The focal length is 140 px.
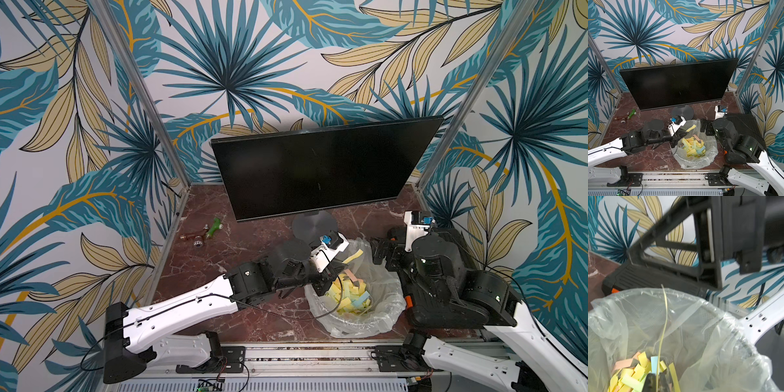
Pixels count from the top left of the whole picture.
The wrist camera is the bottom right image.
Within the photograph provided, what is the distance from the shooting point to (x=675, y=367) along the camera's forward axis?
0.31m

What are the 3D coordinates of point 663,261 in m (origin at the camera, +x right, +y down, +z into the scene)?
(-0.020, -0.025, 0.115)

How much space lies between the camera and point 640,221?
57.0cm

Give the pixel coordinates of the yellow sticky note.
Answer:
(662, 336)

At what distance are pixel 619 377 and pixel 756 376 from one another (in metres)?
0.27

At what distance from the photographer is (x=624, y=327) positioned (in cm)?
19.0

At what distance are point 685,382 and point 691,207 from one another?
0.29 meters

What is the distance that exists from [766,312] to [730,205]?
32.5cm

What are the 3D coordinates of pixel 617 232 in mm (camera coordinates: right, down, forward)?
(-329, -282, 615)

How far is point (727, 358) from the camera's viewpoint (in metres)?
0.21

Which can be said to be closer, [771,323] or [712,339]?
[712,339]

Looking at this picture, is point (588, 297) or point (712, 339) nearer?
point (712, 339)

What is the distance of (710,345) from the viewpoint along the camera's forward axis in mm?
227

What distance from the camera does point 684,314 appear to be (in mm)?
234

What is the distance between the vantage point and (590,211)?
584 mm

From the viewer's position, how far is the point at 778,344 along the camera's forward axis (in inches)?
24.72

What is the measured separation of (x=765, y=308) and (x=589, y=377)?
1.242 feet

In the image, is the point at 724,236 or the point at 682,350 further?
the point at 682,350
